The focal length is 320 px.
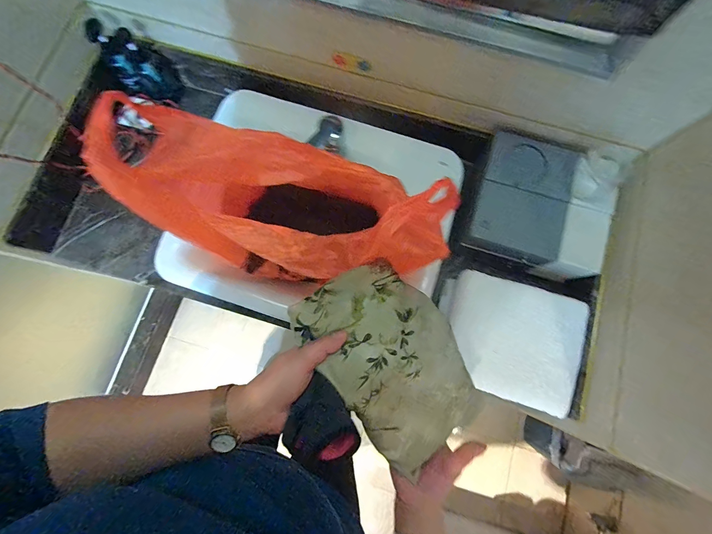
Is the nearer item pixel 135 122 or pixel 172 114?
pixel 172 114

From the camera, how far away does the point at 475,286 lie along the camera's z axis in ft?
1.992

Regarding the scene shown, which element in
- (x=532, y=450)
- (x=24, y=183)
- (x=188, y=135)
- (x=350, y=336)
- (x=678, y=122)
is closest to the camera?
(x=350, y=336)

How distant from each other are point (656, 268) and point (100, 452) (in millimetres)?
797

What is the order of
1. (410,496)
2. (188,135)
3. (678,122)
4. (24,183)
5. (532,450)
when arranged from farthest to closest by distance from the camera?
(532,450), (24,183), (678,122), (188,135), (410,496)

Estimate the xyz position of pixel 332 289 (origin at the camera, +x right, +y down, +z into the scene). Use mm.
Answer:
(-27, 26, 370)

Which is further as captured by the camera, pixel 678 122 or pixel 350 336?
pixel 678 122

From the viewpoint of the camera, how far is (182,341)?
4.592ft

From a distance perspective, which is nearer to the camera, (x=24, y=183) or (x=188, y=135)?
(x=188, y=135)

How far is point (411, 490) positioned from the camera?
1.320 feet

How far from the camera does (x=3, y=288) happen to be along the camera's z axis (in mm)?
905

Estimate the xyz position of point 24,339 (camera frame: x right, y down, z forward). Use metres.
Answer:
(-1.056, 0.230, 1.026)

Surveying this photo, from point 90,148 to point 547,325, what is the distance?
0.728 m

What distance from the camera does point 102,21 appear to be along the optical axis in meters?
0.730

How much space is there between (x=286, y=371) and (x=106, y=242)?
691 mm

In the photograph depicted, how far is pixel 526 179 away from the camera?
2.112 ft

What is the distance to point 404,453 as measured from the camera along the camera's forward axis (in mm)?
391

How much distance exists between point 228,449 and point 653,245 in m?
0.712

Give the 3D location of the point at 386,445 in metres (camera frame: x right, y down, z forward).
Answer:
(0.036, 0.208, 0.375)

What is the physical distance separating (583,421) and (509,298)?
25.6 cm

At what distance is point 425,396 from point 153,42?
922 mm

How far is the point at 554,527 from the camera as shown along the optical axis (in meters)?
1.202

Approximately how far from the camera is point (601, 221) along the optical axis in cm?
62.2
